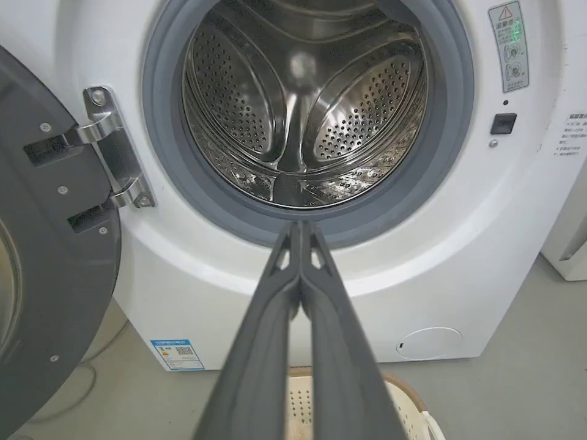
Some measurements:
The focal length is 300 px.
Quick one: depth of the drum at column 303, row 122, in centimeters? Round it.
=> Roughly 63 cm.
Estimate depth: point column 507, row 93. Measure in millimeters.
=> I'd estimate 282 mm.
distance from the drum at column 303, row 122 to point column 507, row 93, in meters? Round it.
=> It comes to 0.41 m.
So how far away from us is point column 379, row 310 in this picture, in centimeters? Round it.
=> 46 cm.
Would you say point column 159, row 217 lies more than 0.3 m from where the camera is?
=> yes
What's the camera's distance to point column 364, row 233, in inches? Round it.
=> Maybe 15 in.
